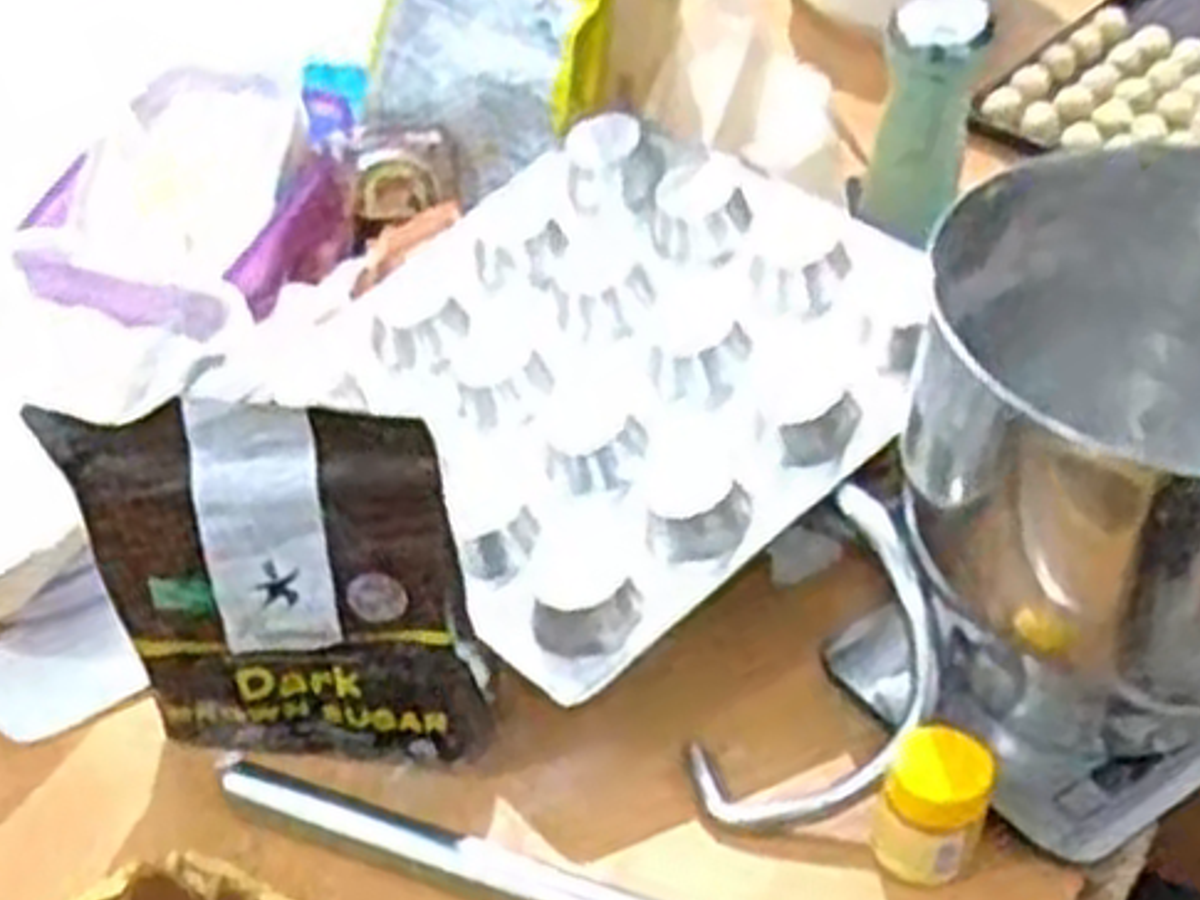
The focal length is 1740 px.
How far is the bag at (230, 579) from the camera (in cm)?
76.8
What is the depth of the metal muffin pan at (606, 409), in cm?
90.9
